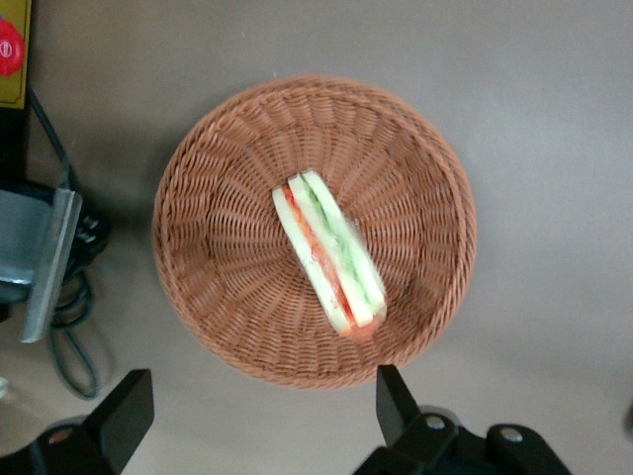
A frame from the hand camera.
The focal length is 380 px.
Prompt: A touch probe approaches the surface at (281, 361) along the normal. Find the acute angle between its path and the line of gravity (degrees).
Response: about 59°

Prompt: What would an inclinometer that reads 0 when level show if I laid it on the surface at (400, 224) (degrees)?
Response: about 8°

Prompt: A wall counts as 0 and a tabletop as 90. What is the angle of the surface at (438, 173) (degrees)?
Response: about 26°

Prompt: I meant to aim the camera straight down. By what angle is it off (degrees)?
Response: about 14°

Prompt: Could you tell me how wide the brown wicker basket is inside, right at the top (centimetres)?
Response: about 27 centimetres

